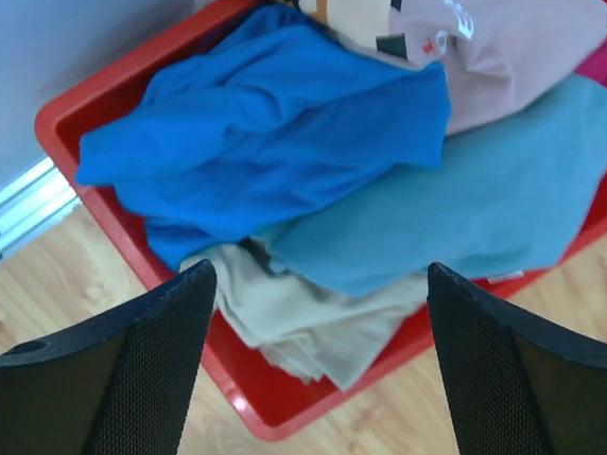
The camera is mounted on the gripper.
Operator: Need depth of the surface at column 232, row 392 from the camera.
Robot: Around 12.2 in.
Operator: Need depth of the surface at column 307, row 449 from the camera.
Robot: Around 16.1 in.
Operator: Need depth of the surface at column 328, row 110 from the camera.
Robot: Around 9.1 in.
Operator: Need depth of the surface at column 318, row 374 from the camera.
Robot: Around 12.7 in.
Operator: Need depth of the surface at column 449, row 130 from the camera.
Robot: Around 10.3 in.
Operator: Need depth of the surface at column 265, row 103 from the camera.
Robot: Around 8.6 in.
